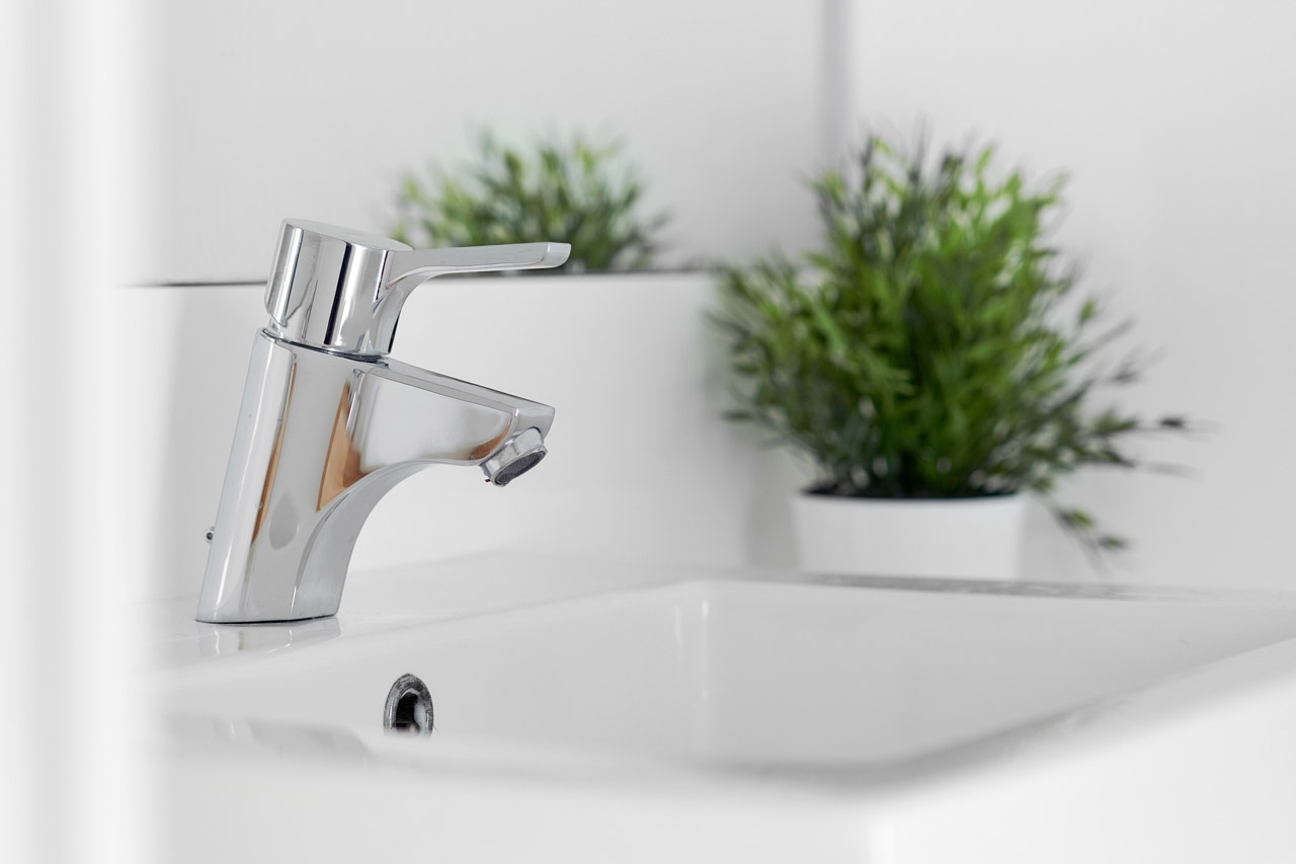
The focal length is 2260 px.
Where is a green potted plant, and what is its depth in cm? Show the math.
Pixel: (928, 368)
Edge pixels: (878, 138), (975, 573)
Size in pixels = √((975 - 878)² + (573 - 138)²) = 446 px
True size ≈ 20.4 cm
Depth = focal length × true size / size in pixels = 2260 × 20.4 / 446 = 103.4 cm
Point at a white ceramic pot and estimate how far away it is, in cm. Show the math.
Pixel: (908, 536)
Edge pixels: (797, 534), (1021, 539)
Size in pixels = √((1021 - 797)² + (539 - 534)²) = 224 px
True size ≈ 10.0 cm
Depth = focal length × true size / size in pixels = 2260 × 10.0 / 224 = 100.9 cm
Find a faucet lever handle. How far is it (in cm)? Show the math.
Pixel: (367, 282)
Edge pixels: (266, 300), (569, 248)
Size in pixels = √((569 - 266)² + (300 - 248)²) = 307 px
True size ≈ 10.3 cm
Depth = focal length × true size / size in pixels = 2260 × 10.3 / 307 = 75.8 cm
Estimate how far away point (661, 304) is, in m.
1.03
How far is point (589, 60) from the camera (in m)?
1.03
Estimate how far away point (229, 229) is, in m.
0.85
